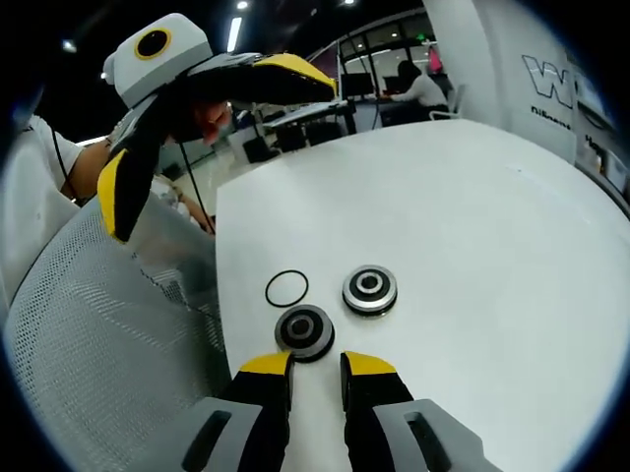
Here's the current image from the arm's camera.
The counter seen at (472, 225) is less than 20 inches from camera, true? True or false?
True
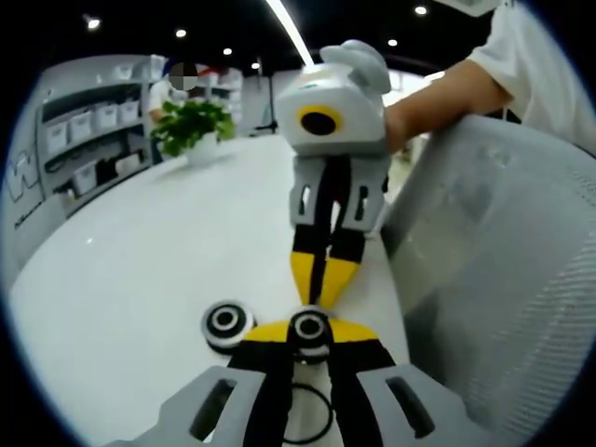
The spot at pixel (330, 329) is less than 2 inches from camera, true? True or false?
False
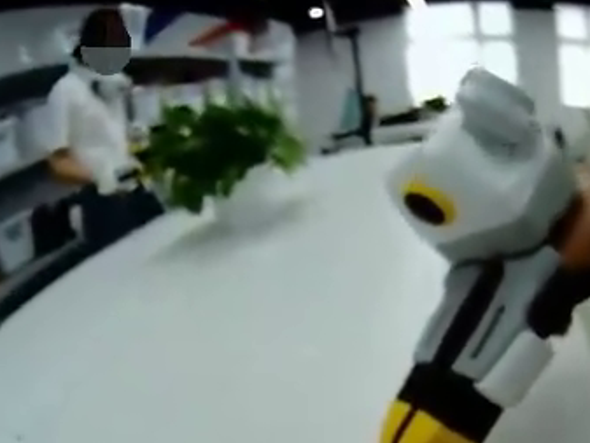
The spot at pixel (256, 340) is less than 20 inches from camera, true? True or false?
True
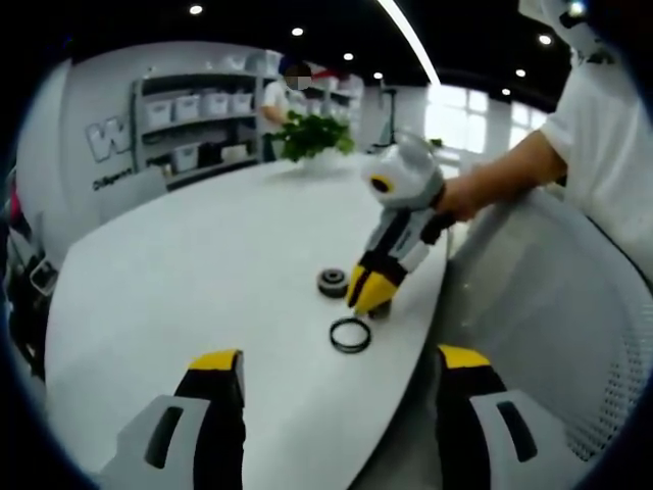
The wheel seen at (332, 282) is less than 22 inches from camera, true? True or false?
True
